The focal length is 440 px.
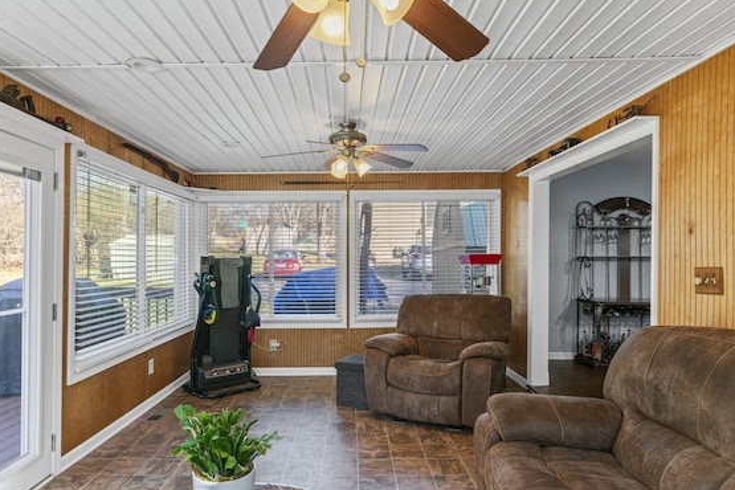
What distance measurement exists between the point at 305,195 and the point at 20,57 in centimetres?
326

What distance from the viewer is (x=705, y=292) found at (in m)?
2.42

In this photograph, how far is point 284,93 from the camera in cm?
289

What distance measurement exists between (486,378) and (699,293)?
1.62 metres

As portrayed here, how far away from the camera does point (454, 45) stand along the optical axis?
54.9 inches

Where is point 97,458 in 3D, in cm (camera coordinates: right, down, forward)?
(-193, 153, 307)

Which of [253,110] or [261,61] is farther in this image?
[253,110]

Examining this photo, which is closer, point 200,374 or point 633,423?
point 633,423

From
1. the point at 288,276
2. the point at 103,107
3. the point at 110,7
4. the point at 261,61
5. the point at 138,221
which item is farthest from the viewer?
the point at 288,276

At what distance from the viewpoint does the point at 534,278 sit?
463cm

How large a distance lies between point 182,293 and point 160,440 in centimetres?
193

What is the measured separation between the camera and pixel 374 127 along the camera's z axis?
3723mm

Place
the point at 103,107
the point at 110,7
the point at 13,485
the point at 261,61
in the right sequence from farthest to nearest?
the point at 103,107, the point at 13,485, the point at 110,7, the point at 261,61

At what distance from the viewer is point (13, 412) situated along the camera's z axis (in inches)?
101

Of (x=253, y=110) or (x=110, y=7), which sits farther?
(x=253, y=110)

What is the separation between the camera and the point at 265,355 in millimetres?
5311

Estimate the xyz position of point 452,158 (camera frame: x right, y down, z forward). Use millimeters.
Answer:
(907, -930, 4805)

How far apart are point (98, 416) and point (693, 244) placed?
4.17m

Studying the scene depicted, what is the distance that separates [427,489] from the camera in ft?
8.91

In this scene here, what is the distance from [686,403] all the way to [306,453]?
7.83ft

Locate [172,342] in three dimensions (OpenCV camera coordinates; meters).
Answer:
(-2.09, 1.05, 4.66)

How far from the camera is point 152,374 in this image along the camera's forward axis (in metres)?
4.20

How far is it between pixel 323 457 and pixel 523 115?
9.69 feet
